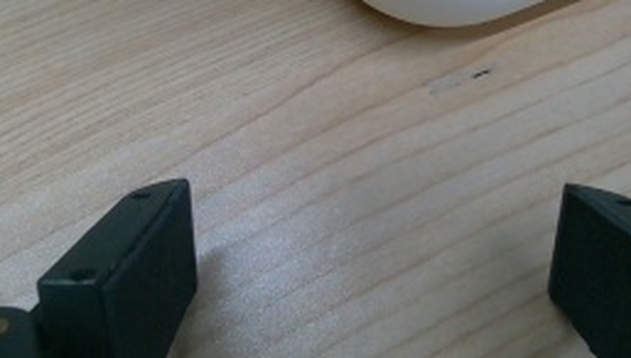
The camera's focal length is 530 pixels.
Question: For this image, determine the depth of the spot at pixel 278,15. (Unit: cm) Leave out the unit.
Answer: 14.2

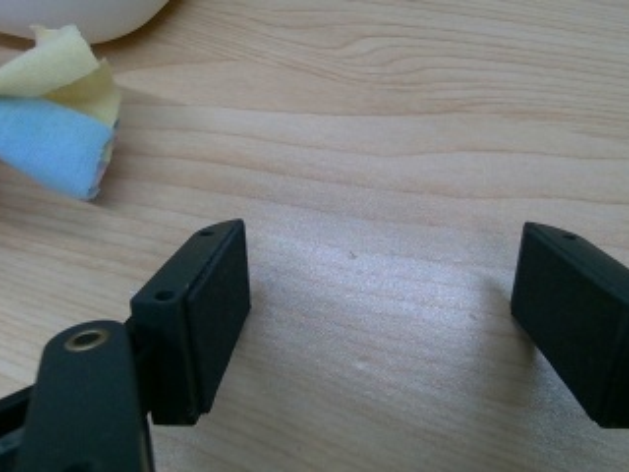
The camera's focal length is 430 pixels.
Question: For this image, determine the depth of the spot at pixel 42,297. (Unit: cm) Leave out the unit.
Answer: 11.1

